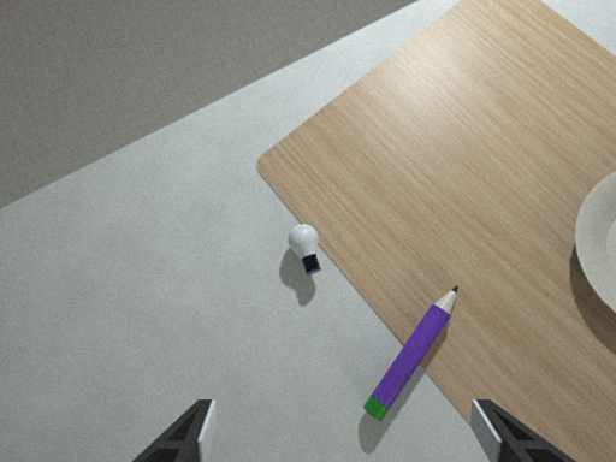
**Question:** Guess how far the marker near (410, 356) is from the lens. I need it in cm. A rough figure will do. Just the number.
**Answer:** 31

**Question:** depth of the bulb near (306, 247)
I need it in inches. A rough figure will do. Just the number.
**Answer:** 13

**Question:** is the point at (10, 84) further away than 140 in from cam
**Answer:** no

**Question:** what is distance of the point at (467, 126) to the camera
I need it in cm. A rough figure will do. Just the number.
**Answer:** 37

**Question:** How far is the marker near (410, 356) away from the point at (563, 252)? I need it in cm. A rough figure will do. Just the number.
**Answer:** 16

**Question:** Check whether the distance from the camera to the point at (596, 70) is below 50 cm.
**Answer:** yes

